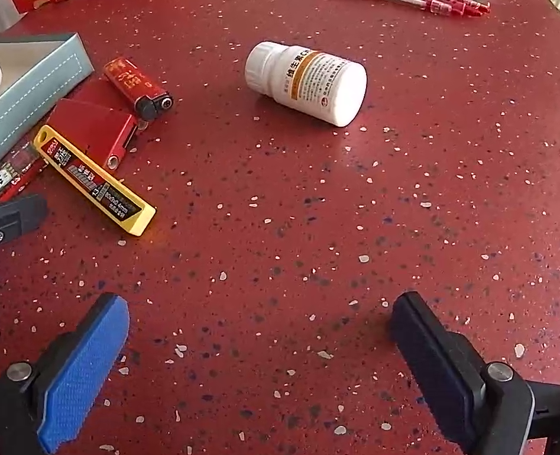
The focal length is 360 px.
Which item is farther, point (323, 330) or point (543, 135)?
point (543, 135)

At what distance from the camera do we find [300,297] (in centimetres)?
13.0

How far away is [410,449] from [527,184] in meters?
0.13

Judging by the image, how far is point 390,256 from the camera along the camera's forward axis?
0.446 feet

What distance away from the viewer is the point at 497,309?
118 mm

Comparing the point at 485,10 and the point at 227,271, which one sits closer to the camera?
the point at 227,271

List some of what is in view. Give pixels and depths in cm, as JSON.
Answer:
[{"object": "white pill bottle", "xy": [306, 81], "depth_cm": 16.0}]

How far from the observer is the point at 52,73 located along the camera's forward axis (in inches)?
7.74

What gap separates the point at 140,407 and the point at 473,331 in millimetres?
120

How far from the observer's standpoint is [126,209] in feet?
0.48

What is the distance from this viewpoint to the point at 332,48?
0.730 feet

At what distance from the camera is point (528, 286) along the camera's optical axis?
0.395 ft

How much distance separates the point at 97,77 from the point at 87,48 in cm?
7.4

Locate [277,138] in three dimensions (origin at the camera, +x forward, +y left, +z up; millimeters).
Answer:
(177, 1, 44)

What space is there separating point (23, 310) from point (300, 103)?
0.17 metres

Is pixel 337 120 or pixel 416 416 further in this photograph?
pixel 337 120

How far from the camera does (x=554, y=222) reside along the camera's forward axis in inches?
5.28

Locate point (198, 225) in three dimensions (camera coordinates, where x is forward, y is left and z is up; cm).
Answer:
(15.2, 3.4, 0.1)
